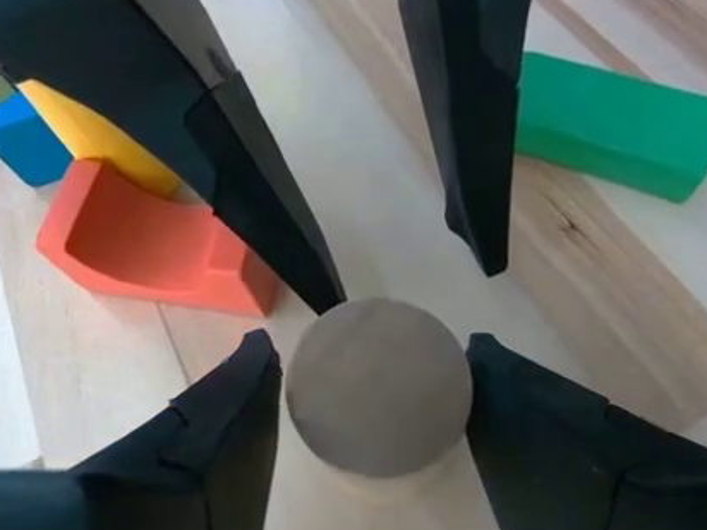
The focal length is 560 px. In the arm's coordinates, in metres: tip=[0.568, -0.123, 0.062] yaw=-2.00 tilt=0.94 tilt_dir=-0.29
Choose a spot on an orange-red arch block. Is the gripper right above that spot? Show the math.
Orange-red arch block: pixel (148, 249)
Where the gripper would land: (367, 363)
Offset right in the picture ≈ -0.063 m
Offset up in the picture ≈ 0.047 m
Picture right, in the arm's axes = (cos(yaw), sin(yaw)) = (cos(-2.00), sin(-2.00)) = (-0.416, -0.909)
Picture up, in the arm's axes = (-sin(yaw), cos(yaw)) = (0.909, -0.416)
Move = offset right · picture right + offset up · picture up = -0.063 · (-0.416, -0.909) + 0.047 · (0.909, -0.416) = (0.069, 0.038) m
New position = tip + move = (0.568, -0.123) + (0.069, 0.038) = (0.637, -0.085) m
Length of the move = √(0.069² + 0.038²) = 0.079 m
Lined up (within 0.02 m)? 0.079 ≥ 0.02, so no
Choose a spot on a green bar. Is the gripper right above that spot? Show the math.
Green bar: pixel (615, 122)
Where the gripper would land: (367, 363)
Offset right in the picture ≈ 0.072 m
Offset up in the picture ≈ 0.077 m
Picture right, in the arm's axes = (cos(yaw), sin(yaw)) = (cos(-2.00), sin(-2.00)) = (-0.416, -0.909)
Picture up, in the arm's axes = (-sin(yaw), cos(yaw)) = (0.909, -0.416)
Move = offset right · picture right + offset up · picture up = 0.072 · (-0.416, -0.909) + 0.077 · (0.909, -0.416) = (0.040, -0.097) m
New position = tip + move = (0.568, -0.123) + (0.040, -0.097) = (0.608, -0.220) m
Length of the move = √(0.040² + (-0.097)²) = 0.105 m
Lined up (within 0.02 m)? 0.105 ≥ 0.02, so no
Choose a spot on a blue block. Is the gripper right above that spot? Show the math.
Blue block: pixel (24, 138)
Where the gripper would land: (367, 363)
Offset right in the picture ≈ -0.105 m
Offset up in the picture ≈ 0.086 m
Picture right, in the arm's axes = (cos(yaw), sin(yaw)) = (cos(-2.00), sin(-2.00)) = (-0.416, -0.909)
Picture up, in the arm's axes = (-sin(yaw), cos(yaw)) = (0.909, -0.416)
Move = offset right · picture right + offset up · picture up = -0.105 · (-0.416, -0.909) + 0.086 · (0.909, -0.416) = (0.122, 0.060) m
New position = tip + move = (0.568, -0.123) + (0.122, 0.060) = (0.690, -0.063) m
Length of the move = √(0.122² + 0.060²) = 0.136 m
Lined up (within 0.02 m)? 0.136 ≥ 0.02, so no
